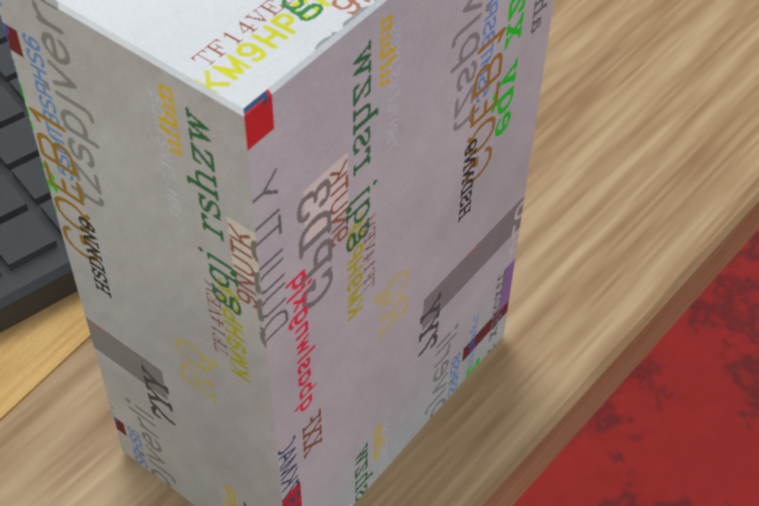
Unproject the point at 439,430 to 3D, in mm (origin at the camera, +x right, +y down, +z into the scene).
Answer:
(17, 51, 361)

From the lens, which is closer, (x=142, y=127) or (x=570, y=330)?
(x=142, y=127)

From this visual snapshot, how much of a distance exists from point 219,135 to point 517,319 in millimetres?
195

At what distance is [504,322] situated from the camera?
0.38 metres

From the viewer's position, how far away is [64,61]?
0.23 m

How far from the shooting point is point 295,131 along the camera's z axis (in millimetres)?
217

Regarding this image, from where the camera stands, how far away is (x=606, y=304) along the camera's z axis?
1.282 ft

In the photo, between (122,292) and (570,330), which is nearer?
(122,292)

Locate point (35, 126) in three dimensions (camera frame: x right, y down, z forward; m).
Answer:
(-0.070, -0.026, 0.254)

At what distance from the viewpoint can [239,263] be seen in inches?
9.23

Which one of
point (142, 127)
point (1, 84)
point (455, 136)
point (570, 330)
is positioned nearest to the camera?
point (142, 127)

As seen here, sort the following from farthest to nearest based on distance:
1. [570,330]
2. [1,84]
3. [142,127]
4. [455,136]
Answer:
[1,84]
[570,330]
[455,136]
[142,127]

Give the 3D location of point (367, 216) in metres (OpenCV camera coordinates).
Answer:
(-0.003, -0.008, 0.258)

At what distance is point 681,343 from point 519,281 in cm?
89.8

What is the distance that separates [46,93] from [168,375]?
8.1cm

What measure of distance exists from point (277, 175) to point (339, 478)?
0.13 metres

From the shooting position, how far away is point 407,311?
30.4cm

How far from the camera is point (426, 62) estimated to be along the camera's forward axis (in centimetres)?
24.5

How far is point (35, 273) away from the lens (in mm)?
377

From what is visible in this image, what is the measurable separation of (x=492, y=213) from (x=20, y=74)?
5.00 inches

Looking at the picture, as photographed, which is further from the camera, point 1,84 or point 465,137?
point 1,84

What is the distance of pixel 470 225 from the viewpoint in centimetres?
31.1

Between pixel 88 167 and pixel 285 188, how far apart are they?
50mm
